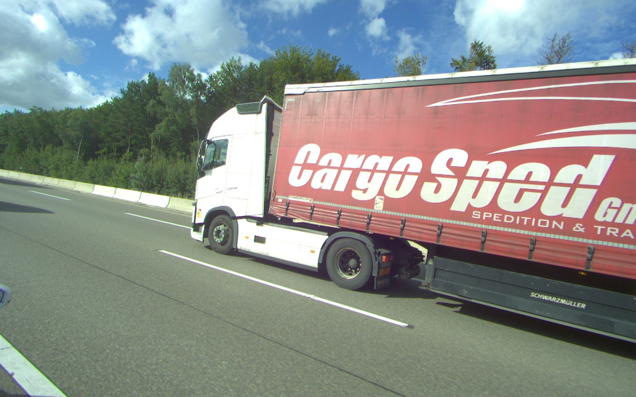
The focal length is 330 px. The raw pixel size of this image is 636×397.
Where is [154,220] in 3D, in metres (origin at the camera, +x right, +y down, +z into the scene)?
(-7.27, 0.54, 14.41)

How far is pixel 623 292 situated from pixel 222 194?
7.98m

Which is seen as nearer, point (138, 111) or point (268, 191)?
point (268, 191)

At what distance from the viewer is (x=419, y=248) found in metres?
6.22

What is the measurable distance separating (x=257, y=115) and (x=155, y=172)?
47.9 meters

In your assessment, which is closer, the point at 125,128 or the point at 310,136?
the point at 310,136

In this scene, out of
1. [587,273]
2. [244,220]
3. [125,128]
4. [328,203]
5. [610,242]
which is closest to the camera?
[610,242]

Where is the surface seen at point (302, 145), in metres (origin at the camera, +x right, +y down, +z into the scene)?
(-0.42, -1.52, 8.31)

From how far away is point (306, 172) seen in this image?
279 inches

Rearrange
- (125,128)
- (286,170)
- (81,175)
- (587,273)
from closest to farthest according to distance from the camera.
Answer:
(587,273) → (286,170) → (81,175) → (125,128)

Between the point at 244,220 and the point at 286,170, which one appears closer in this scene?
the point at 286,170

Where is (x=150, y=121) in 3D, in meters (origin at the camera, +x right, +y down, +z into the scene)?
(-30.32, -14.90, 58.81)

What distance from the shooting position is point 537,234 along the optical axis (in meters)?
4.83

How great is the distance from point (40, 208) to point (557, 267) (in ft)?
55.2

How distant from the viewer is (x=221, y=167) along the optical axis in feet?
26.8

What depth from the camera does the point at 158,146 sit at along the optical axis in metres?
62.4

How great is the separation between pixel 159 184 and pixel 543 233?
5267cm

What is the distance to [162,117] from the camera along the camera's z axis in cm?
5733

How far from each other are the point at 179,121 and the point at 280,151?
5596 centimetres

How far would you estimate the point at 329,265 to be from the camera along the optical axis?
6666mm

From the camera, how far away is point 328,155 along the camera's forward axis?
6.78 metres

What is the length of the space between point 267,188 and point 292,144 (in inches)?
46.1

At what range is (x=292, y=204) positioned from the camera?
7.85 m
